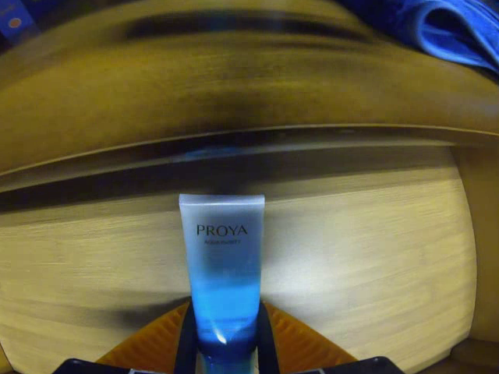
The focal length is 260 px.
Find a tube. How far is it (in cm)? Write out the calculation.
Pixel: (223, 283)
Edges: (190, 291), (260, 292)
Apparent size = √((260 - 190)² + (292 - 291)²) = 70 px
Actual size ≈ 3.2 cm
Distance from the camera = focal length × actual size / apparent size = 260 × 3.2 / 70 = 11.9 cm
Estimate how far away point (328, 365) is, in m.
0.074
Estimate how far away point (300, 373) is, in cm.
6.6
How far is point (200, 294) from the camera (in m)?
0.110
